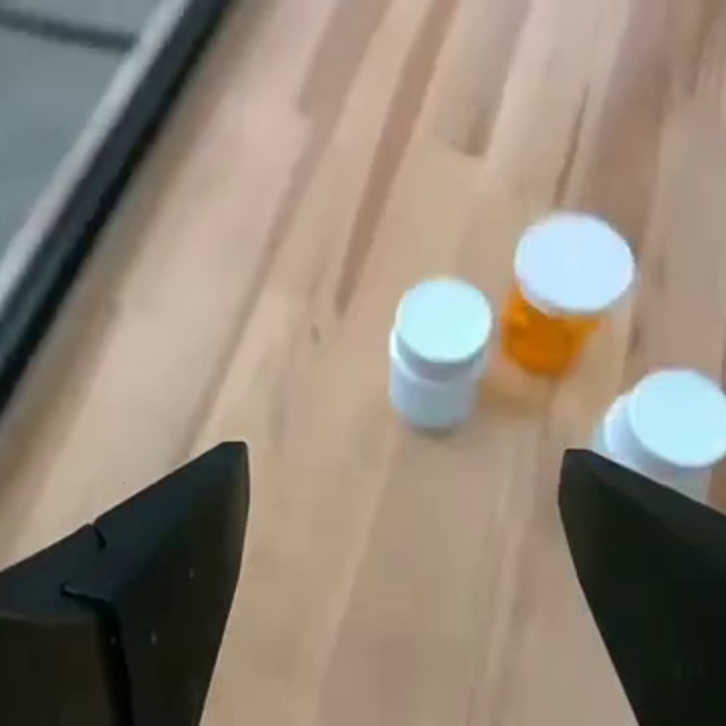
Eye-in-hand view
In a per-half count of items, which half's total, left or right, does the wide white cap at 680,414 not add to?
left

In a 180-degree rotated copy of this photo, is the gripper to the left of the pill bottle at 573,265?
no

With x growing to the right, is centre_x minus the pill bottle at 573,265's x greater than zero?
no

If a banner gradually covered the image from the bottom up, which of the wide white cap at 680,414 or the pill bottle at 573,265 would be hidden first?
the wide white cap

